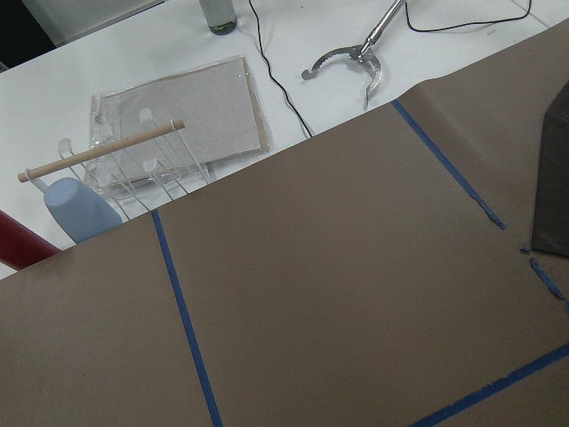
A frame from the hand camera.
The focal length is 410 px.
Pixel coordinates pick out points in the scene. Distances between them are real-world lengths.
Query: Tell me how far it is between point [207, 175] and point [258, 152]. Answer in a sentence.
Result: Measured in 3D, the distance from point [207, 175] to point [258, 152] is 10.2 cm.
Query: Say whether point [99, 302] is located less than 100 cm from the camera that shot this.
Result: Yep.
Query: Would point [63, 275] be more than 100 cm from the camera in this shot?
Result: Nope.
Query: How far is it from point [446, 407] over to point [148, 57]? Answer in a sentence.
Result: The vector from point [446, 407] to point [148, 57] has a length of 91.4 cm.
Query: For the log: distance between point [63, 275] and point [373, 368]? Answer in a sentence.
Result: Point [373, 368] lies at a distance from point [63, 275] of about 44.0 cm.
Query: Find the distance between point [373, 368] and the camera. Answer in a sentence.
Result: From where the picture was taken, point [373, 368] is about 45.7 cm away.
Query: Estimate the distance from the camera to point [207, 175]. Answer in a sentence.
Result: The depth of point [207, 175] is 75.0 cm.
